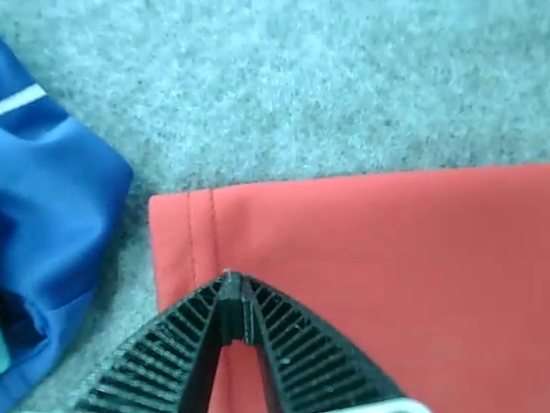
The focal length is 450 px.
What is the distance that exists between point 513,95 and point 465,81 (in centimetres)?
1.4

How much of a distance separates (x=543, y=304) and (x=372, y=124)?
0.07m

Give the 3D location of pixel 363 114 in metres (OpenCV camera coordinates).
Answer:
(0.026, -0.027, 0.133)

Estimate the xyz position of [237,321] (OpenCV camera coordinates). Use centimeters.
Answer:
(-0.9, 2.9, 11.1)

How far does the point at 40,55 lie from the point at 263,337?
0.11m

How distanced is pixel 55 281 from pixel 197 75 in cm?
7.0

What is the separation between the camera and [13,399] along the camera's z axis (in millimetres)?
121

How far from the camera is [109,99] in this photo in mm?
136

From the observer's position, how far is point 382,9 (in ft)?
0.44

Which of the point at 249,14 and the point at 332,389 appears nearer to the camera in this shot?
the point at 332,389

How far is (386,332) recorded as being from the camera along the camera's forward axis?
0.404 feet

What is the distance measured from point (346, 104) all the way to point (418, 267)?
5.1cm

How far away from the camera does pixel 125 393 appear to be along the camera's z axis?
8.1cm

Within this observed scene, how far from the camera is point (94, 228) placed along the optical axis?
0.377 feet

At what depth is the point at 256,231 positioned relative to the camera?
12.4 centimetres

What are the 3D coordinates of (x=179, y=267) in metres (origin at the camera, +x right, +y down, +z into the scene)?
(-0.026, 0.017, 0.124)

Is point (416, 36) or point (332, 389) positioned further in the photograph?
point (416, 36)

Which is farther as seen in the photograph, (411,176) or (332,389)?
(411,176)

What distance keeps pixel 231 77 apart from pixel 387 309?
0.08 meters

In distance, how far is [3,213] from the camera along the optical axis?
0.11 metres

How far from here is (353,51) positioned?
0.439 ft
